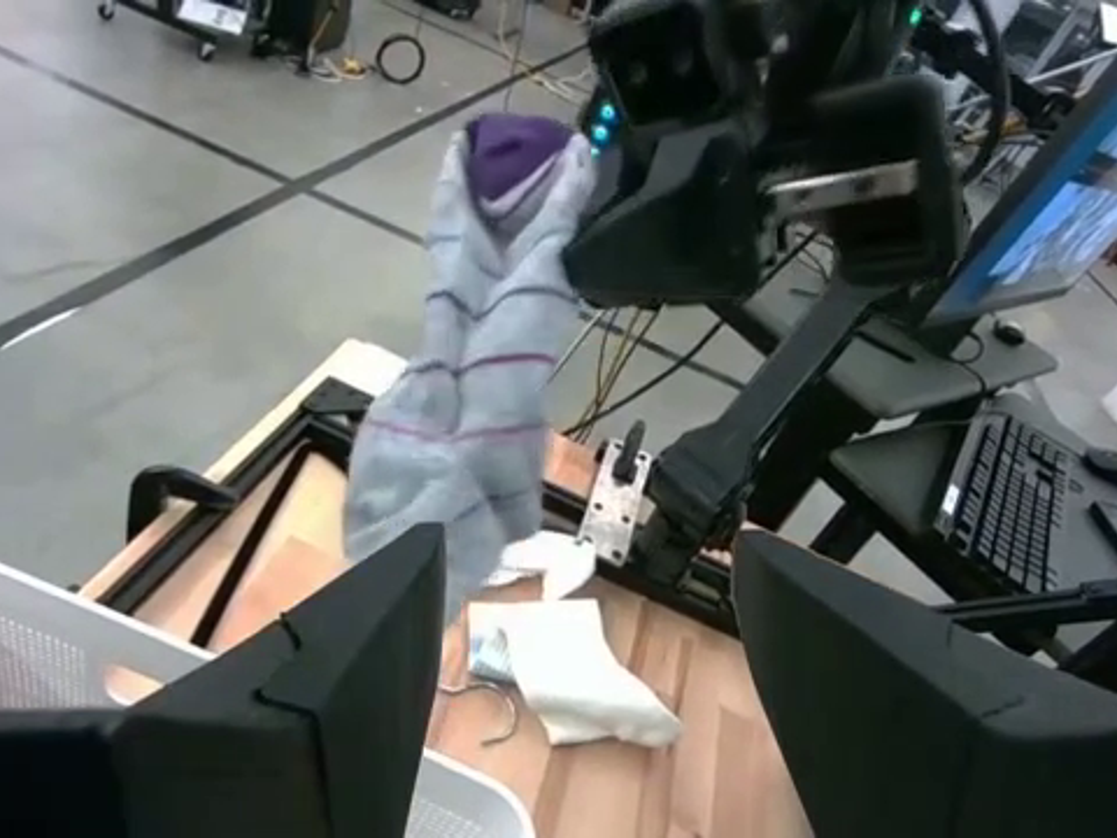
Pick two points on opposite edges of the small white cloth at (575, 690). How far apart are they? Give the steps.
Physical span ≈ 12.1 cm
Edge pixels: (575, 601), (575, 741)
Apparent span = 741 - 601 = 140 px
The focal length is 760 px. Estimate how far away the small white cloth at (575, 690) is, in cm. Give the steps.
Distance from the camera = focal length * physical span / apparent span = 760 * 12.1 / 140 = 65.7 cm
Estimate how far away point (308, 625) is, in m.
0.074
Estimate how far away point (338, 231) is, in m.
2.851
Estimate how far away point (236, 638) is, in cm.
55.6
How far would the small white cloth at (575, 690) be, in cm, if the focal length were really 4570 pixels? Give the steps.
Distance from the camera = focal length * physical span / apparent span = 4570 * 12.1 / 140 = 395.0 cm
